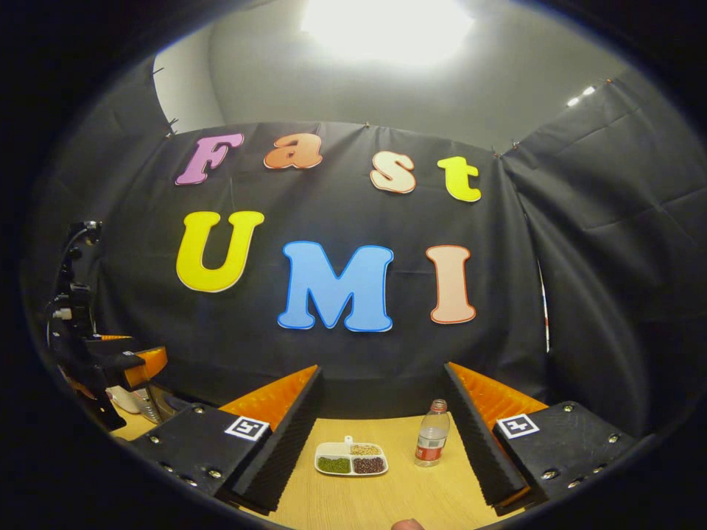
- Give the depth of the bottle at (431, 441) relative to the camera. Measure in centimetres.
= 29.9
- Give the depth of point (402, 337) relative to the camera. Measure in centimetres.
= 62.7
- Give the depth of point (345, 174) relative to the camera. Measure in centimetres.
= 76.4
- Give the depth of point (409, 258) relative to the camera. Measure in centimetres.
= 69.8
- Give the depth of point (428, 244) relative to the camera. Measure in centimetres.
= 72.3
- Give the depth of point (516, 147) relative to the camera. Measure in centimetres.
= 81.5
